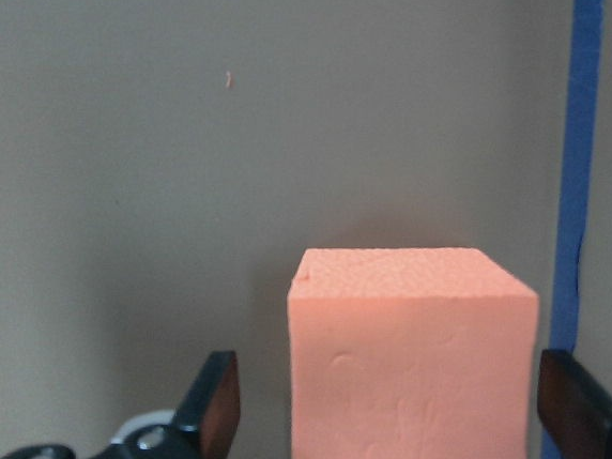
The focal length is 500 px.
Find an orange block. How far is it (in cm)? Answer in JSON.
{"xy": [412, 340], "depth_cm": 11.8}
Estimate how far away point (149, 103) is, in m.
0.168
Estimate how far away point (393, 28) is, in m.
0.164
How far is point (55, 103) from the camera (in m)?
0.167
